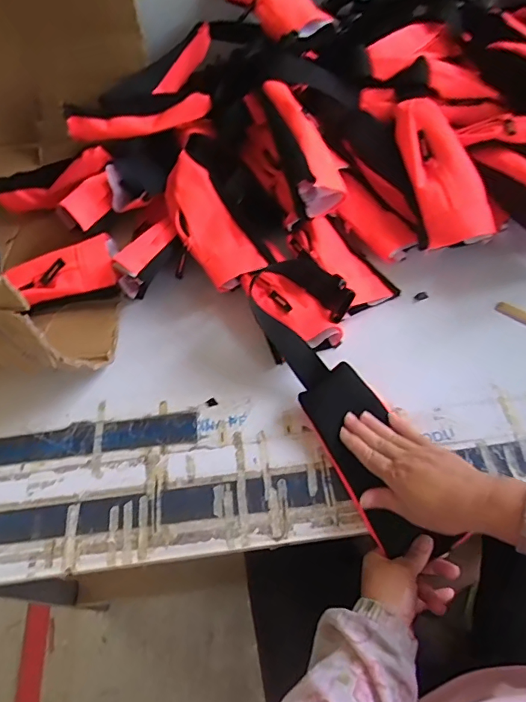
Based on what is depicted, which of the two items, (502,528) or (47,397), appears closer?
(502,528)

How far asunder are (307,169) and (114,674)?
1.17 m

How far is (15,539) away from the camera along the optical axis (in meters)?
0.53

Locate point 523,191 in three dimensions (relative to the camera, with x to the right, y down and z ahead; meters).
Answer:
(0.335, -0.204, 0.599)

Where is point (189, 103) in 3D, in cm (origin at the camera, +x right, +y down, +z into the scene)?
(-10.7, -36.2, 68.3)

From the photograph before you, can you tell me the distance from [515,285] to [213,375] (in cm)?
42.8

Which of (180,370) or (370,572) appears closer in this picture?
(370,572)

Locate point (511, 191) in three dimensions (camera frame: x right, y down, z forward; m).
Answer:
(0.325, -0.208, 0.611)

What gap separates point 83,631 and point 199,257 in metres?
1.01

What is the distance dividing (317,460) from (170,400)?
0.669 ft

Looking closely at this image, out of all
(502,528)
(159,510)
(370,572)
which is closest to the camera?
(502,528)

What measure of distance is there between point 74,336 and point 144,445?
0.613 feet

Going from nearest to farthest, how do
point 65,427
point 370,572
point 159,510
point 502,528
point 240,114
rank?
point 502,528, point 370,572, point 159,510, point 65,427, point 240,114

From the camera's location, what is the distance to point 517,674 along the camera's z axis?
16.28 inches

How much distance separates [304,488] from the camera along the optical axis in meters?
0.53

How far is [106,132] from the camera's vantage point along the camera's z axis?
702 mm

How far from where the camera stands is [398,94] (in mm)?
672

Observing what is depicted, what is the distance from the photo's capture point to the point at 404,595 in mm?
446

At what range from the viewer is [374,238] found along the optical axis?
665mm

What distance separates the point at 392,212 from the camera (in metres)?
0.69

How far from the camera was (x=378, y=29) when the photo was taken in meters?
0.80

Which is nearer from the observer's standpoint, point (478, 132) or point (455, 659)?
point (478, 132)

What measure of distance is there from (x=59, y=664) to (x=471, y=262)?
1.24 meters
